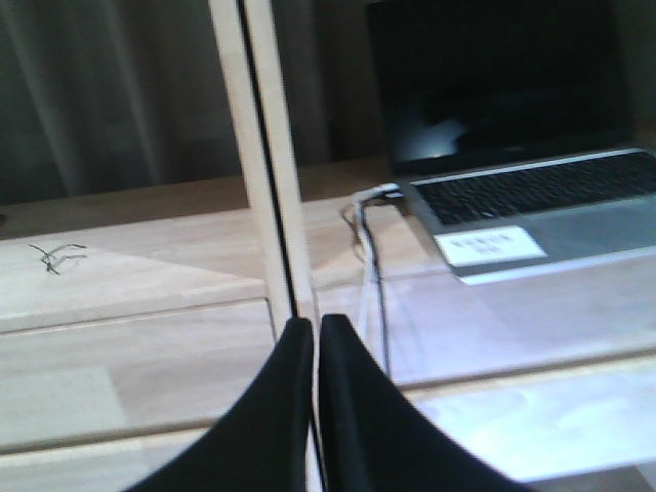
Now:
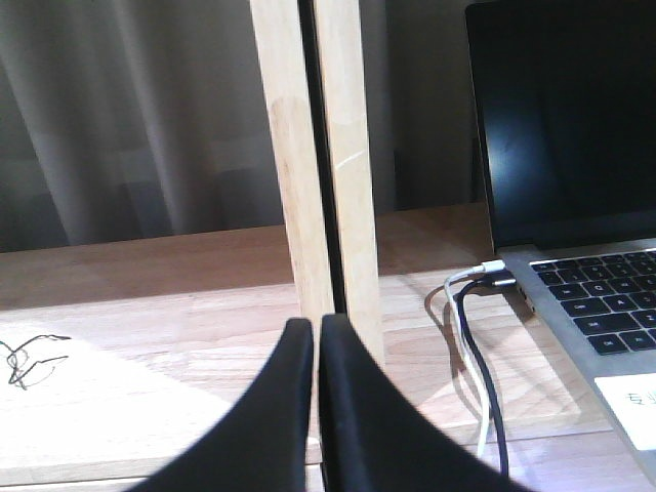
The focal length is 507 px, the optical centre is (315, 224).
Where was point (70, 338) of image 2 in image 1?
[85, 247]
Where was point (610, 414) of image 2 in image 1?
[440, 252]
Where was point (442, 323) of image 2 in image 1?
[351, 222]
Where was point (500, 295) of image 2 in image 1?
[391, 204]
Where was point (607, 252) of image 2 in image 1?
[462, 174]
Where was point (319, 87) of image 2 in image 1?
[252, 49]
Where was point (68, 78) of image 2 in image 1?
[66, 63]
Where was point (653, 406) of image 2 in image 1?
[465, 246]
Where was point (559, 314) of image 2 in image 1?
[423, 208]
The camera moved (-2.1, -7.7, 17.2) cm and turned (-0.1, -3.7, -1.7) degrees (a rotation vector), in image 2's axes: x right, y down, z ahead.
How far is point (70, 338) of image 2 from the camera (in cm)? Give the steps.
Same point in image 1: (85, 247)
Lens distortion: small
With the camera's turn undone = (85, 247) rotated by (0.1, 3.7, 1.7) degrees = (123, 239)
Disparity in y = 239 − 338 = -99 px
Pixels from centre = 239 − 224 = 15 px
Depth = (focal length × move down − pixels from centre × move ahead) / disparity = (507 × (-7.7) − 15 × 17.2) / (-99) = (-3903.9 − 258) / (-99) = -4161.9 / (-99) = 42.0 cm
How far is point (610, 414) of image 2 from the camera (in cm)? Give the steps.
Same point in image 1: (440, 252)
Lens distortion: small
With the camera's turn undone = (440, 252) rotated by (0.1, 3.7, 1.7) degrees = (474, 256)
Disparity in y = 256 − 414 = -158 px
Pixels from centre = 256 − 224 = 32 px
Depth = (focal length × move down − pixels from centre × move ahead) / disparity = (507 × (-7.7) − 32 × 17.2) / (-158) = (-3903.9 − 550.4) / (-158) = -4454.3 / (-158) = 28.2 cm
